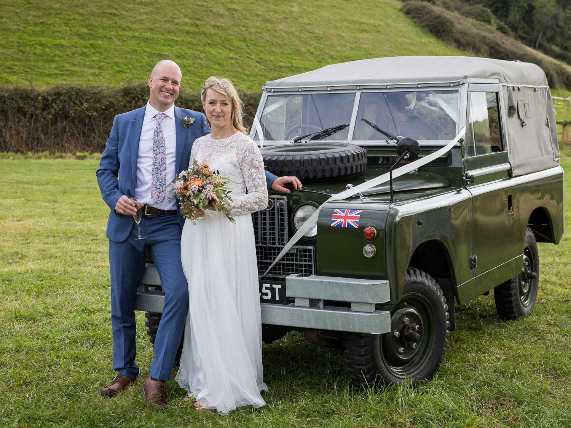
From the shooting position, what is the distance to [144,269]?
4652 millimetres

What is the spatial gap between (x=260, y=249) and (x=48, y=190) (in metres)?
11.9

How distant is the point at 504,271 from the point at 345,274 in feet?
7.45

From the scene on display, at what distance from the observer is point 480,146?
5.46m

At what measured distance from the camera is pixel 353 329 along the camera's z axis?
12.9 feet

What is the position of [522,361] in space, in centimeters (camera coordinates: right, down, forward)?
(186, 116, 502)

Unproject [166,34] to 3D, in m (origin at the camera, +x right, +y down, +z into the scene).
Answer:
(-7.51, -11.41, 40.95)

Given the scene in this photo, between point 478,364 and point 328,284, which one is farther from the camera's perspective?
point 478,364

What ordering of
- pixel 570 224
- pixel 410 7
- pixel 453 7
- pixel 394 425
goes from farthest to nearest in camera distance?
pixel 453 7 → pixel 410 7 → pixel 570 224 → pixel 394 425

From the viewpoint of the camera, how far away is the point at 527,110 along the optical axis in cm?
656

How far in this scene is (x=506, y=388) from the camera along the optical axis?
4467 millimetres

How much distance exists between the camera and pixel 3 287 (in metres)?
7.31

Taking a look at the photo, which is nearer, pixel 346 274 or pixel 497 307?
pixel 346 274

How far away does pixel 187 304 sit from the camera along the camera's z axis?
4.34m

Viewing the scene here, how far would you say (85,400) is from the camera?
4379 mm

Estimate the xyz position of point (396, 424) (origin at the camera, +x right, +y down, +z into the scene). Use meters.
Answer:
(0.67, 1.28, 3.92)

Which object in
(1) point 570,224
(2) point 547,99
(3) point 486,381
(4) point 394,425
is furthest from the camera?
(1) point 570,224

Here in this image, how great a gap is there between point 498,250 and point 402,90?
159cm

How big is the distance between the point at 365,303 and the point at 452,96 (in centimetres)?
228

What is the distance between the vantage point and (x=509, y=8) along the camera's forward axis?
78121mm

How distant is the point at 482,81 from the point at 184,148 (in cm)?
274

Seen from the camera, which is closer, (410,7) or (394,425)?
(394,425)

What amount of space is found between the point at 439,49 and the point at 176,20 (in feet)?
65.2
